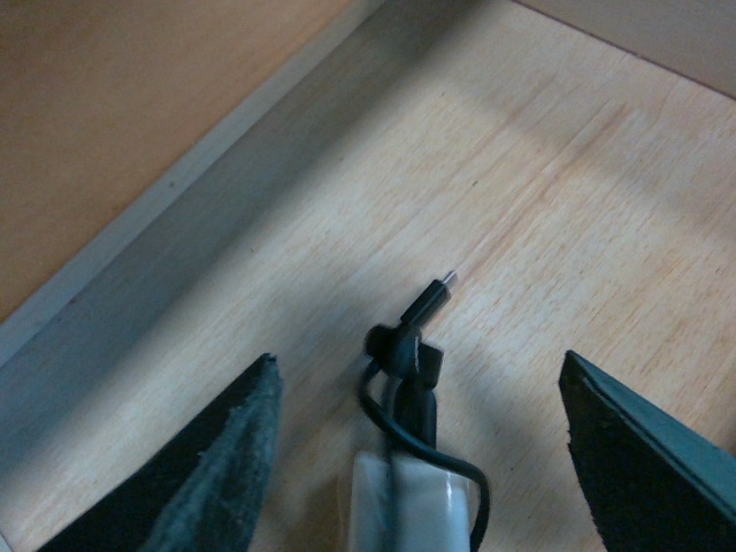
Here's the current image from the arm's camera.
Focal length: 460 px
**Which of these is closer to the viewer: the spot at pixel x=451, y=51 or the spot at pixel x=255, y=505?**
the spot at pixel x=255, y=505

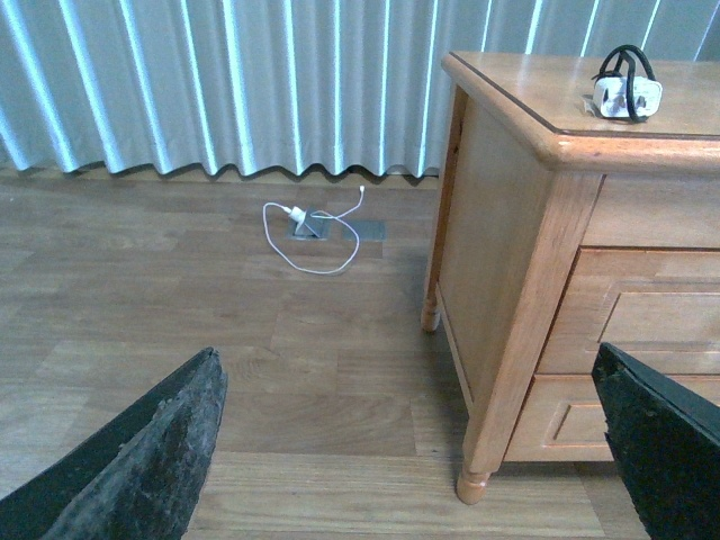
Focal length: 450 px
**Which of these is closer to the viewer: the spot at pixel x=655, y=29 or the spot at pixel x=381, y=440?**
the spot at pixel x=381, y=440

